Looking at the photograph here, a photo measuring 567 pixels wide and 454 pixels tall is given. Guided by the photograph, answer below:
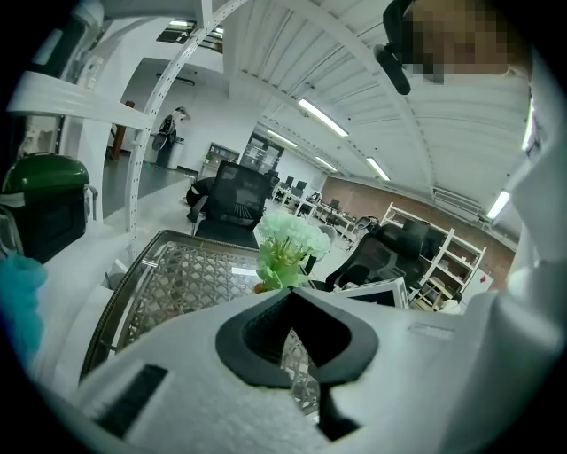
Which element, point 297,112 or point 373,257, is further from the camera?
point 297,112

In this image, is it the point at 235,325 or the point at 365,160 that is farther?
the point at 365,160

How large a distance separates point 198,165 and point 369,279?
14.088 feet

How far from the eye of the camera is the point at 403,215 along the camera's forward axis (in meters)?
3.31

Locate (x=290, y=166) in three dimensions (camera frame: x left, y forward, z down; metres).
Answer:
(-0.099, 4.681, -2.138)

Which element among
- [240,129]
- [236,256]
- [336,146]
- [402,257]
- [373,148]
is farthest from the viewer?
[336,146]

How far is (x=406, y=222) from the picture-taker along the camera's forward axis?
9.908 feet

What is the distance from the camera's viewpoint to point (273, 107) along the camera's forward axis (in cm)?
304.7

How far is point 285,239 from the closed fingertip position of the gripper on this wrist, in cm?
10.3

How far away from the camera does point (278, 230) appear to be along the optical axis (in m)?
0.20

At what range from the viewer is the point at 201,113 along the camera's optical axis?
100.72 inches

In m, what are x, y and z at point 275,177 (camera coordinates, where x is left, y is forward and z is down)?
(0.350, 3.650, -1.317)

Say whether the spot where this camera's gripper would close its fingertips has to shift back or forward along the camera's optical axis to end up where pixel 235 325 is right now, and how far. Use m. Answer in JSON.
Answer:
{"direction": "back", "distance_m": 0.059}

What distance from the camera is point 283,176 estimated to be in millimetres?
4706

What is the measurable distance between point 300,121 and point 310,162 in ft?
5.24

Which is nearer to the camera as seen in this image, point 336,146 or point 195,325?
point 195,325

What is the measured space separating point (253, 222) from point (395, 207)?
435.9 cm

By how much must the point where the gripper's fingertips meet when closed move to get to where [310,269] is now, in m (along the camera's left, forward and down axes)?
(-0.152, 0.782, 0.259)

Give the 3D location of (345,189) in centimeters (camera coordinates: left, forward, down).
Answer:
(-218.2, 474.6, -132.5)

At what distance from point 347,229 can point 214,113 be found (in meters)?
5.57

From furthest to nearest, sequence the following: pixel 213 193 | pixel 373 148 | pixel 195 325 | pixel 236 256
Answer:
pixel 373 148, pixel 213 193, pixel 236 256, pixel 195 325

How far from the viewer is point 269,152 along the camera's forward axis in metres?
4.51

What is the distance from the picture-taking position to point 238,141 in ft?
11.01

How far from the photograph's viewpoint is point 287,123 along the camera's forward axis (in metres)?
3.74

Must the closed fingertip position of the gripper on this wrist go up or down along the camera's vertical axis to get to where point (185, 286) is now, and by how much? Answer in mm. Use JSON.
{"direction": "down", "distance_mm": 113}

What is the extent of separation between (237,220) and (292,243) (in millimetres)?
1030

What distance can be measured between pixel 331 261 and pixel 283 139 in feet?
13.48
